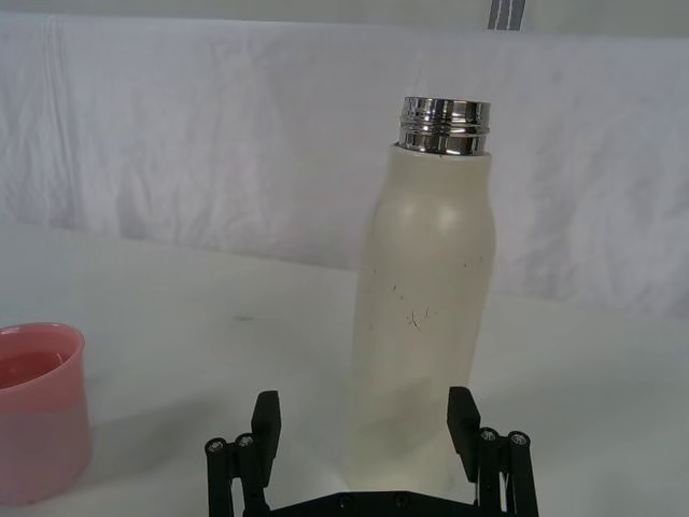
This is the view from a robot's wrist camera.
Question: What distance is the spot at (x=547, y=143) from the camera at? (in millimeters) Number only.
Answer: 529

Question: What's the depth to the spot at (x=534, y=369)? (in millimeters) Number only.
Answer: 393

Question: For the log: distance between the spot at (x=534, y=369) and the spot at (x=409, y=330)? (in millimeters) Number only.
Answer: 254

